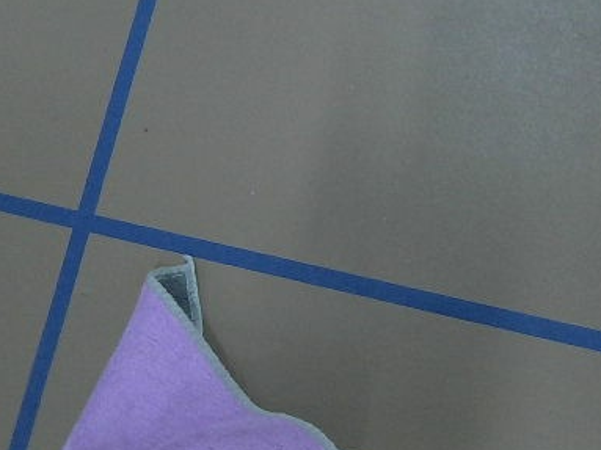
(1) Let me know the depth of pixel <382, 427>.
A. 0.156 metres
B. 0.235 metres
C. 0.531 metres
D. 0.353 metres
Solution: D. 0.353 metres
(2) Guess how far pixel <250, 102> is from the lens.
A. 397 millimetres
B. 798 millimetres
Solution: A. 397 millimetres
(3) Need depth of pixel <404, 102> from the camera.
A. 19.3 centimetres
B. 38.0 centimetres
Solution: B. 38.0 centimetres
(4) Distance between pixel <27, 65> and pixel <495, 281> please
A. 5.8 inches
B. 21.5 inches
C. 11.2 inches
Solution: C. 11.2 inches
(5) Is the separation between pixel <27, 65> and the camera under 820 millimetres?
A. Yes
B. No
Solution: A. Yes
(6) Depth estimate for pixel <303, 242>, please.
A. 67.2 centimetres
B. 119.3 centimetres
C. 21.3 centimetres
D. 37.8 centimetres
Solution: D. 37.8 centimetres
